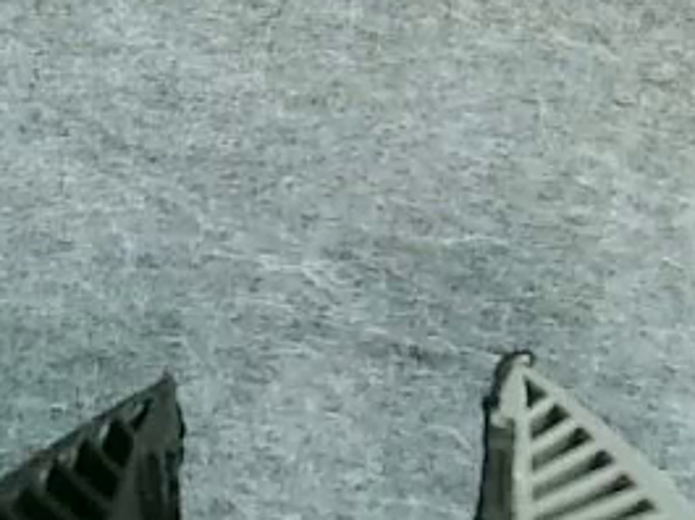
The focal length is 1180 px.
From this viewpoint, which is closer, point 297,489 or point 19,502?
point 19,502

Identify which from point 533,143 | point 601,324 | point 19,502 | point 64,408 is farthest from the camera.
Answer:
point 533,143

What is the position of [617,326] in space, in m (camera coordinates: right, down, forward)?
(0.049, 0.012, 0.224)

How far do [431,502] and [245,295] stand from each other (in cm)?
4.8

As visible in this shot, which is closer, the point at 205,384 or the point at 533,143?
the point at 205,384

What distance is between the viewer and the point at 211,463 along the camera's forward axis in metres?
0.192

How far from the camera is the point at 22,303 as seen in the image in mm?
199

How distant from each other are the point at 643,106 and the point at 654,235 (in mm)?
33

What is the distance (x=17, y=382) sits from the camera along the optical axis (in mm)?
191

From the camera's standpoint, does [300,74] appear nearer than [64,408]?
No

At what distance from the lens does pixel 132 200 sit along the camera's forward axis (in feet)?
0.707

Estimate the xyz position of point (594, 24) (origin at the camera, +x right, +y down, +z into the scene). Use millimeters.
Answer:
(54, -52, 267)

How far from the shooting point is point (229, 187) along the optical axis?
222mm

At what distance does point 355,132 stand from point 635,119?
0.201 ft

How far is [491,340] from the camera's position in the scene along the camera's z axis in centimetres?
21.6

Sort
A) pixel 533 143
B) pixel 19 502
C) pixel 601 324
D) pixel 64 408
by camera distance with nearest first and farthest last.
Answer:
pixel 19 502 → pixel 64 408 → pixel 601 324 → pixel 533 143

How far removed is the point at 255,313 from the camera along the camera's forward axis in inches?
8.20

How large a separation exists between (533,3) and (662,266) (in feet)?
0.227

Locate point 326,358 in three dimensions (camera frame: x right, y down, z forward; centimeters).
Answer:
(-0.4, 1.7, 20.7)

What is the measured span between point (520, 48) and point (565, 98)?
0.015m

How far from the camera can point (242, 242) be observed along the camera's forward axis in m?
0.216

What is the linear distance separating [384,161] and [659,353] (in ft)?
0.204

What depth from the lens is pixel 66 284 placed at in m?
0.203
